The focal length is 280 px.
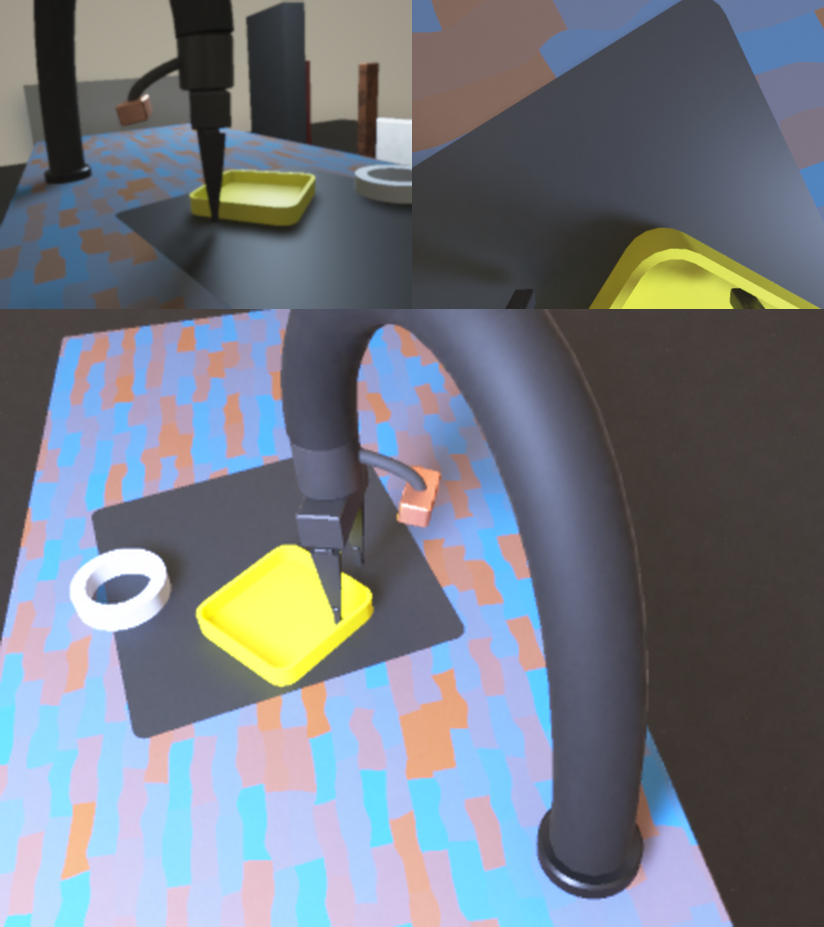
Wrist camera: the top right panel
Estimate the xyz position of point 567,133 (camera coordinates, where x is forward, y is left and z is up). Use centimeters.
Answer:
(12.9, 2.3, 0.9)

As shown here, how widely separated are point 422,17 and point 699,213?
5.88 inches

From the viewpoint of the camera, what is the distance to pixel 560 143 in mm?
129

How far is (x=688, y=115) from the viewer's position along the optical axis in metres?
0.132

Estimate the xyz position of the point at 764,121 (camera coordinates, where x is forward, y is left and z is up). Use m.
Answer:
(0.135, -0.069, 0.015)

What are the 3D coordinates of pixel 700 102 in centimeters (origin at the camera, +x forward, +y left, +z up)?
(13.2, -3.8, 2.4)

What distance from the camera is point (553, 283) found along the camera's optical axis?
5.40 inches

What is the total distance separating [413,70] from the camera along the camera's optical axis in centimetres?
12.2

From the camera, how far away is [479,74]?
0.124 m

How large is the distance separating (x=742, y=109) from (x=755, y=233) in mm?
62

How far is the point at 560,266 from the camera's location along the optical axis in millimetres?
136

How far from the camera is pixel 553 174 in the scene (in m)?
0.131

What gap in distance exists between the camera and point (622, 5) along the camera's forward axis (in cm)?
12.5

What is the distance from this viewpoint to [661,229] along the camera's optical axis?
13.5 cm
